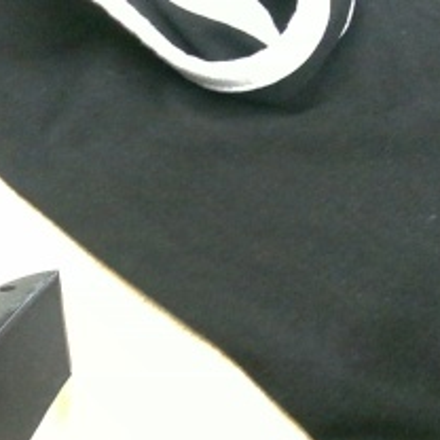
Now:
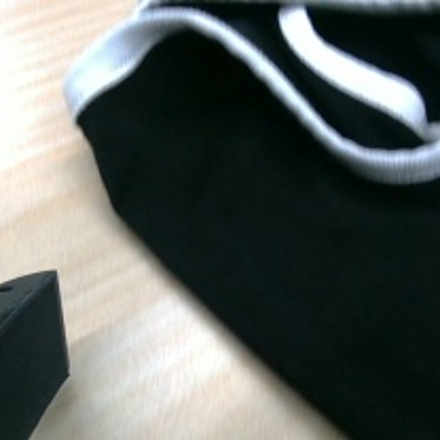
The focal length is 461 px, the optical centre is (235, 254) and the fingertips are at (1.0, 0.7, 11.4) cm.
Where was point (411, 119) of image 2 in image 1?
[256, 29]
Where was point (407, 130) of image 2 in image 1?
[251, 38]
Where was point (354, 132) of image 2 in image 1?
[198, 47]
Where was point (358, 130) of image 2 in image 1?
[202, 45]
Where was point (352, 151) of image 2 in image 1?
[194, 65]
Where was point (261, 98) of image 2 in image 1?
[105, 24]
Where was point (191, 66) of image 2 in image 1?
[34, 2]
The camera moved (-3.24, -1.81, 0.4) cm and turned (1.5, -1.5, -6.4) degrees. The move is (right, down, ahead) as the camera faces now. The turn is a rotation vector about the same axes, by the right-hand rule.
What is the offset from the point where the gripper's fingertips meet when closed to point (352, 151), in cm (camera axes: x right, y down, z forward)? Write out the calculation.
Match in image 1: (194, 65)
Lens distortion: small
Corrected for the turn = (194, 65) rotated by (-1.5, 1.5, 6.4) degrees = (227, 77)
Disparity in x = 227 - 352 = -125 px
Pixels from centre = 227 - 235 = -8 px
Depth = (focal length * move right - pixels from centre * move ahead) / disparity = (461 * (-3.24) - (-8) * 0.4) / (-125) = (-1493.64 - (-3.2)) / (-125) = -1490.44 / (-125) = 11.9 cm
Right of the camera = (x - centre x) * depth / focal length = (352 - 235) * 11.9 / 461 = 3.0 cm
Down from the camera = (y - centre y) * depth / focal length = (151 - 254) * 11.9 / 461 = -2.7 cm
Offset = (right, down, depth) - fingertips = (3.0, -2.7, 11.9) - (1.0, 0.7, 11.4) = (2.0, -3.4, 0.5) cm
If I closed now, would that point be between the fingertips? no
